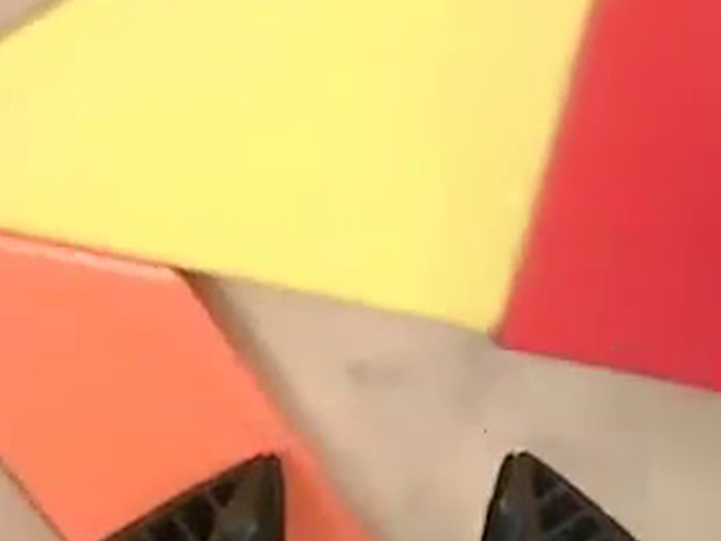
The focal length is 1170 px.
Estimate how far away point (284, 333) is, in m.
0.124
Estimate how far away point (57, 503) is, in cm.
11.9
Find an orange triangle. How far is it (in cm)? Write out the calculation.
Position in the image: (93, 372)
Edge pixels: (11, 475), (209, 318)
Apparent size = √((209 - 11)² + (475 - 318)²) = 253 px
Real size ≈ 2.5 cm
Depth = focal length · real size / apparent size = 1170 · 2.5 / 253 = 11.6 cm
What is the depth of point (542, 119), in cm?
11.6
